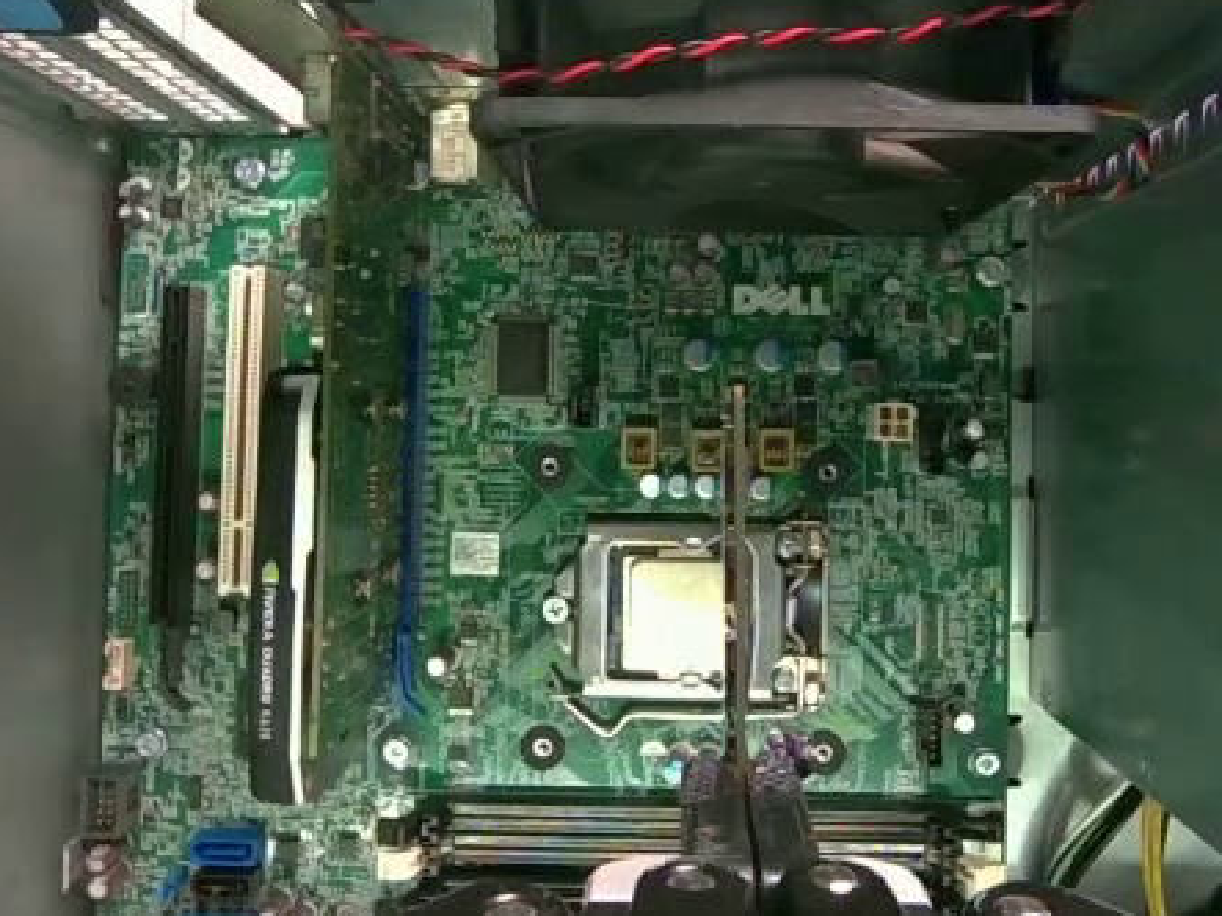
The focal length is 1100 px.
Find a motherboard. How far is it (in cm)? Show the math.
Location: (439, 442)
Edges: (112, 532), (1009, 542)
Apparent size = √((1009 − 112)² + (542 − 532)²) = 897 px
True size ≈ 24.4 cm
Depth = focal length × true size ÷ apparent size = 1100 × 24.4 ÷ 897 = 29.9 cm
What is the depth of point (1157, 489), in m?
0.225
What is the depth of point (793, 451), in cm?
29.1
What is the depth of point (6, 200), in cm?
25.7
